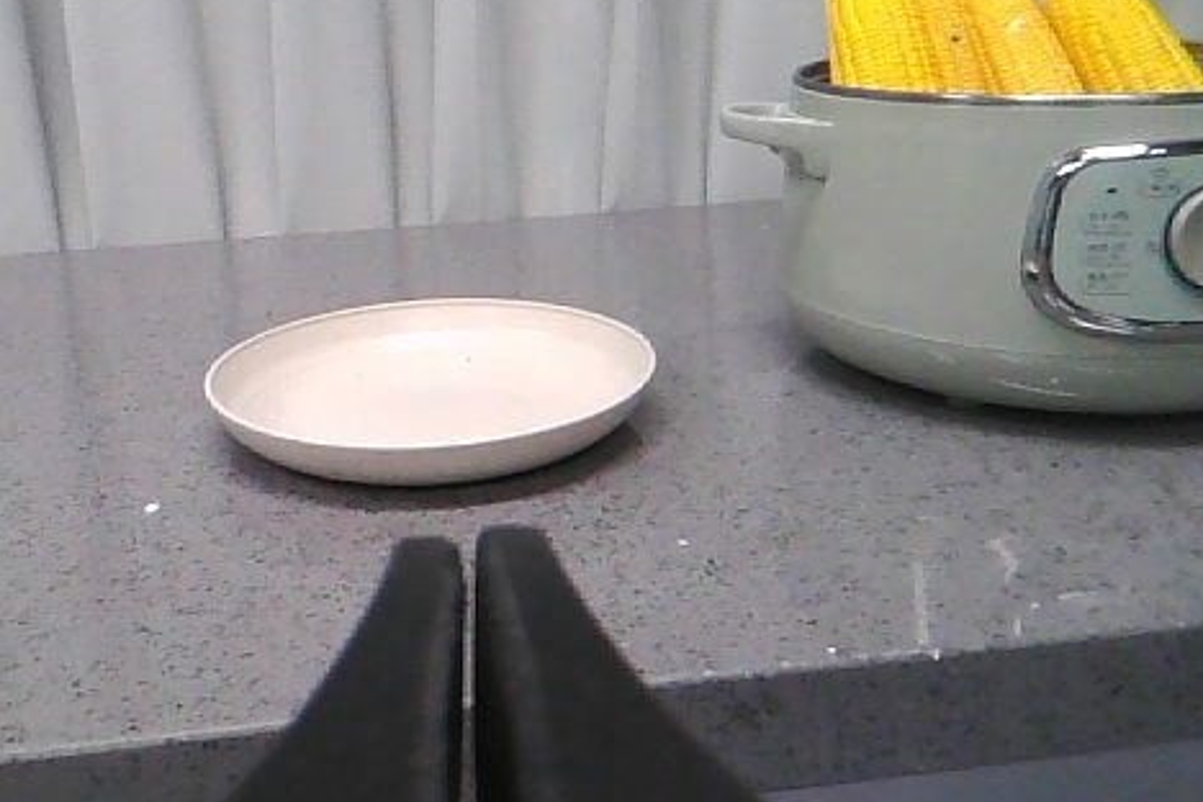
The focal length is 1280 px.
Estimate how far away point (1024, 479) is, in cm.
47.8
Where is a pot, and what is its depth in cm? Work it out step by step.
Pixel: (1032, 250)
Edges: (1017, 99), (1031, 407)
Apparent span = sqrt((1031 - 1017)**2 + (407 - 99)**2) = 308 px
Physical span ~ 12.1 cm
Distance from the camera = focal length * physical span / apparent span = 1280 * 12.1 / 308 = 50.3 cm
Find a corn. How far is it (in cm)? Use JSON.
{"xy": [1122, 44], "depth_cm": 61.3}
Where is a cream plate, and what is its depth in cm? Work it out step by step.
Pixel: (466, 389)
Edges: (215, 406), (648, 377)
Apparent span = sqrt((648 - 215)**2 + (406 - 377)**2) = 434 px
Physical span ~ 18.5 cm
Distance from the camera = focal length * physical span / apparent span = 1280 * 18.5 / 434 = 54.6 cm
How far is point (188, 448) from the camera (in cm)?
55.4
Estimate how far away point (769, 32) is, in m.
0.96
